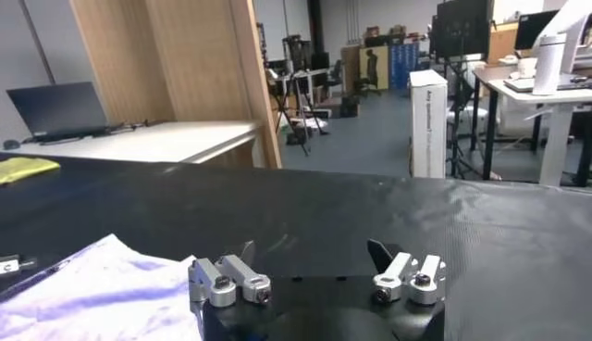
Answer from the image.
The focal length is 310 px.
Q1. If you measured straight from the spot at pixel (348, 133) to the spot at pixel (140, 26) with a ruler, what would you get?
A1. approx. 2.73 m

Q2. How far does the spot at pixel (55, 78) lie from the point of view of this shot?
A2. approx. 2.94 m

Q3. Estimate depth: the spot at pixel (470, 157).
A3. approx. 2.71 m

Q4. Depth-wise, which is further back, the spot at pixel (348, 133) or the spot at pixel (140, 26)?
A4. the spot at pixel (348, 133)

